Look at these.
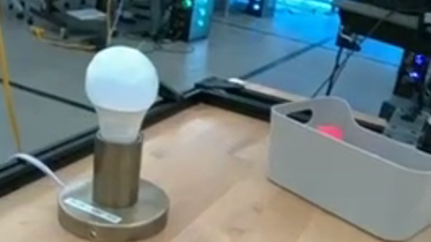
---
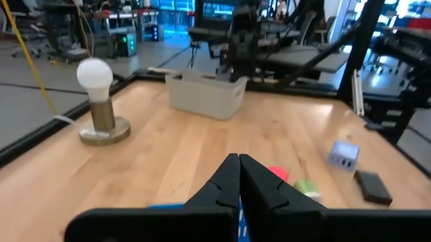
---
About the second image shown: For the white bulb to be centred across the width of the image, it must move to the right.
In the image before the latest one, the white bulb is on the left.
